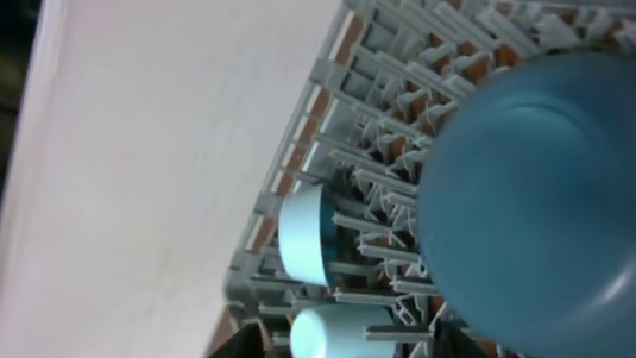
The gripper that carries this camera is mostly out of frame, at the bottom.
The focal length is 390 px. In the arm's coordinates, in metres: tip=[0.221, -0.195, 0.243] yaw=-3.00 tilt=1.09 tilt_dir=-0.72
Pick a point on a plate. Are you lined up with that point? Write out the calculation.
Plate: pixel (570, 203)
Spot straight below the gripper: (616, 345)
Error right in the image ≈ 0.002 m
Error up in the image ≈ 0.072 m
Image right, in the arm's axes = (cos(yaw), sin(yaw)) = (cos(-3.00), sin(-3.00)) = (-0.990, -0.141)
Image up, in the arm's axes = (-sin(yaw), cos(yaw)) = (0.141, -0.990)
Move = error right × image right + error up × image up = 0.002 × (-0.990, -0.141) + 0.072 × (0.141, -0.990) = (0.008, -0.072) m
Goal = tip + move = (0.221, -0.195) + (0.008, -0.072) = (0.229, -0.267) m
Distance to move = √(0.008² + (-0.072)²) = 0.072 m
Lined up (within 0.02 m)? 0.072 ≥ 0.02, so no
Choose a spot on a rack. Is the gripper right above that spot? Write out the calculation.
Rack: pixel (367, 107)
Spot straight below the gripper: (616, 345)
Error right in the image ≈ -0.226 m
Error up in the image ≈ 0.275 m
Image right, in the arm's axes = (cos(yaw), sin(yaw)) = (cos(-3.00), sin(-3.00)) = (-0.990, -0.141)
Image up, in the arm's axes = (-sin(yaw), cos(yaw)) = (0.141, -0.990)
Move = error right × image right + error up × image up = -0.226 × (-0.990, -0.141) + 0.275 × (0.141, -0.990) = (0.263, -0.240) m
Goal = tip + move = (0.221, -0.195) + (0.263, -0.240) = (0.484, -0.435) m
Distance to move = √(0.263² + (-0.240)²) = 0.356 m
Lined up (within 0.02 m)? 0.356 ≥ 0.02, so no
